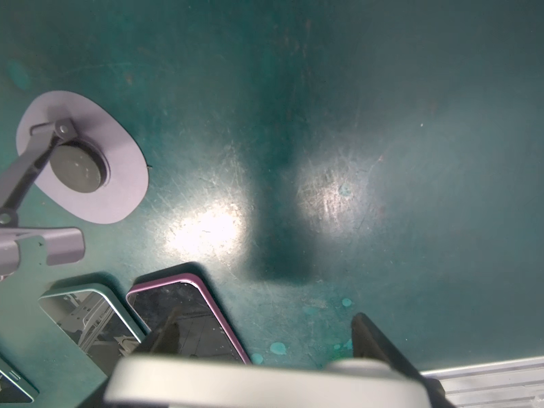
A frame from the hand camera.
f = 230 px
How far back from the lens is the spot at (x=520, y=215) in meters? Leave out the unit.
0.164
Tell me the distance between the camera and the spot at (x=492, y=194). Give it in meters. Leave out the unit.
0.157
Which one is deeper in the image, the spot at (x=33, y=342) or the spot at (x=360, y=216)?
spot at (x=33, y=342)
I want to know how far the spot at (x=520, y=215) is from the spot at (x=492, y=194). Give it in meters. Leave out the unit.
0.028
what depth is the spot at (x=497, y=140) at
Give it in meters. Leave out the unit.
0.141
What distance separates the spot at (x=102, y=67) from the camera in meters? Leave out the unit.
0.125
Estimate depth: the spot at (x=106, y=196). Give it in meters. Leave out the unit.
0.161
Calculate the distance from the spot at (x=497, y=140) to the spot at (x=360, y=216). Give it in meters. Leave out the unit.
0.089
